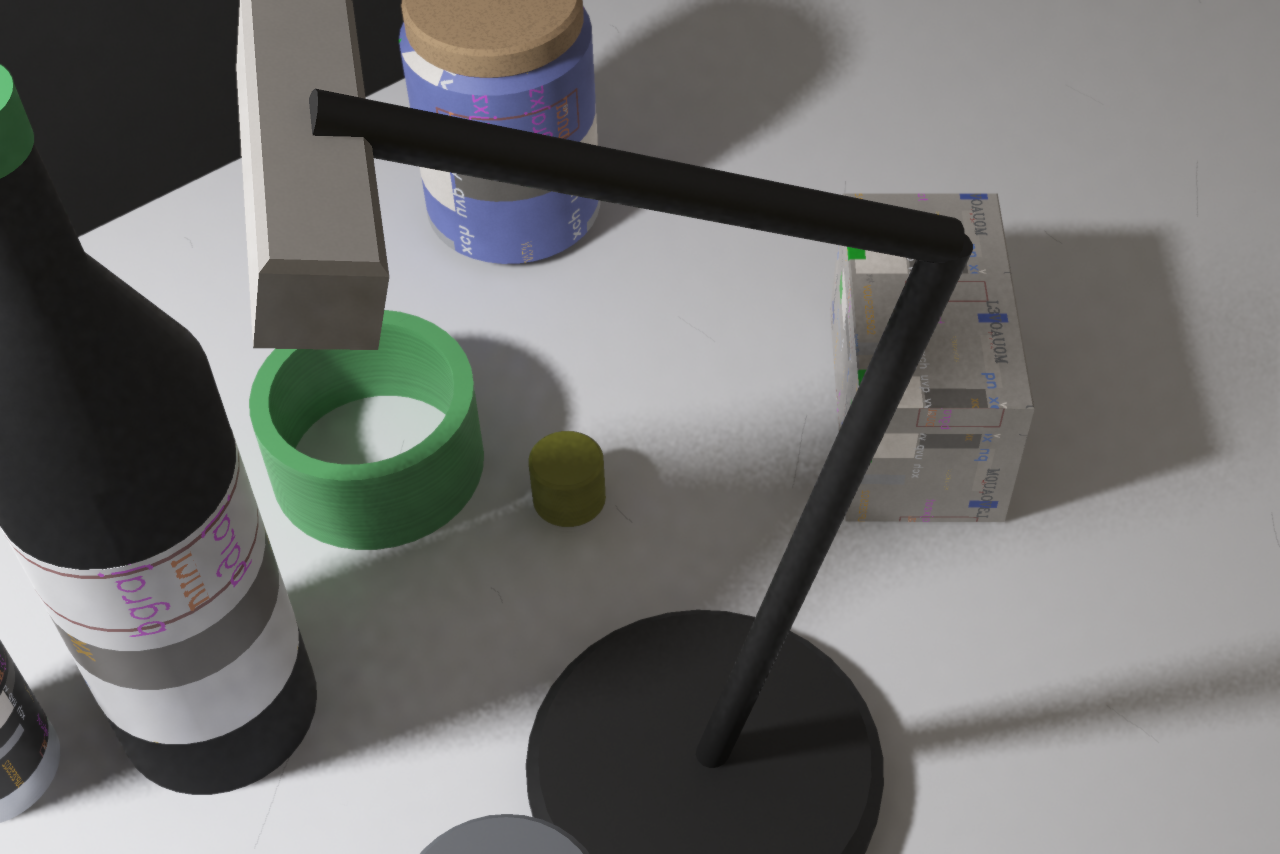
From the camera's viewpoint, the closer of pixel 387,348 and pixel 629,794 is pixel 629,794.
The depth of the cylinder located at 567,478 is 26.2 inches.
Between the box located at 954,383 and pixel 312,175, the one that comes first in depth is pixel 312,175.
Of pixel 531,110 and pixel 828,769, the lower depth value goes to pixel 828,769.
